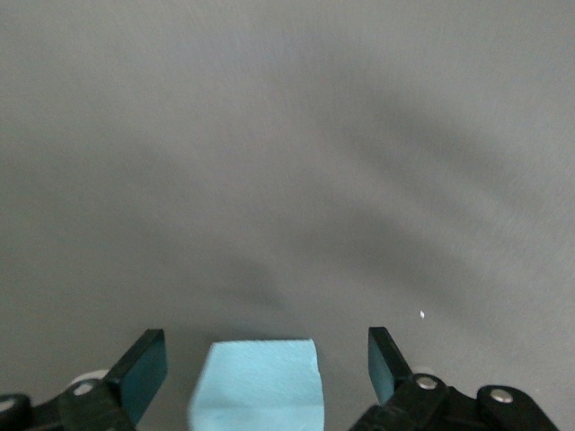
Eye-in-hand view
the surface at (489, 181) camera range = 8 inches
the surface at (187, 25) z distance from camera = 7 inches
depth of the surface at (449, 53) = 7 inches
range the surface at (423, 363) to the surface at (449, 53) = 7 inches
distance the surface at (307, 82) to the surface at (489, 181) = 5 inches
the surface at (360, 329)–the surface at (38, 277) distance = 8 inches
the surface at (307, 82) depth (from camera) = 8 inches
